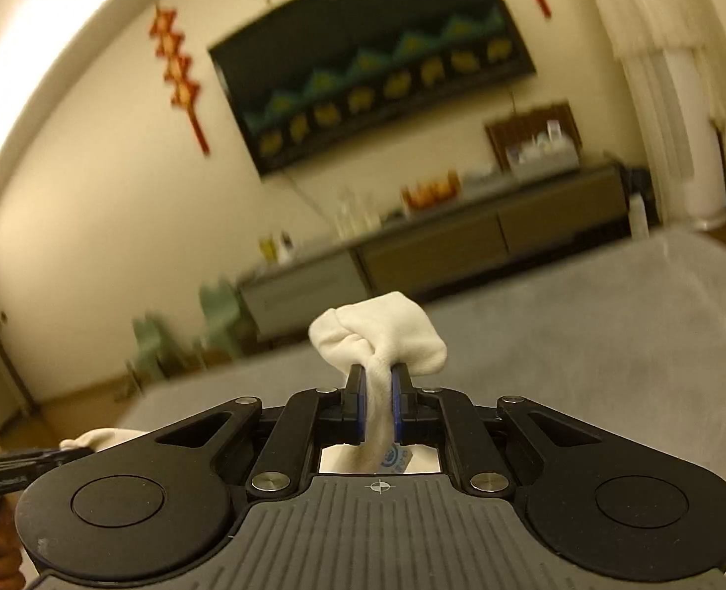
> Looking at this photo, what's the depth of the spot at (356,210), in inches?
63.8 inches
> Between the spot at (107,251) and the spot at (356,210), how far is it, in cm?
196.7 centimeters
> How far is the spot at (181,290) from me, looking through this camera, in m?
2.260 meters
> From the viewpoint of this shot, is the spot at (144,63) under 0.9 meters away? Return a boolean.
false
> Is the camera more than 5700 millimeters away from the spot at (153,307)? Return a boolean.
false
